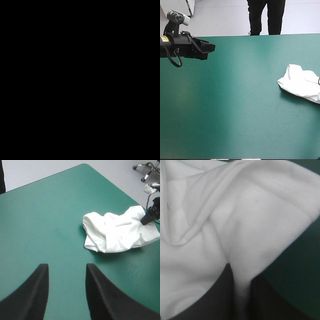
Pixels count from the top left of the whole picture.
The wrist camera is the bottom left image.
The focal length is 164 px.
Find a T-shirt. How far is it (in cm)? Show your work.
Pixel: (118, 233)
Edges: (86, 235), (155, 225)
Size in the image = √((155 - 86)² + (235 - 225)²) = 70 px
Real size ≈ 24.0 cm
Distance = focal length · real size / size in the image = 164 · 24.0 / 70 = 56.2 cm
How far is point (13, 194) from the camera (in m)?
0.67
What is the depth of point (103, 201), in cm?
74.9
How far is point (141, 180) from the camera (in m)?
2.31
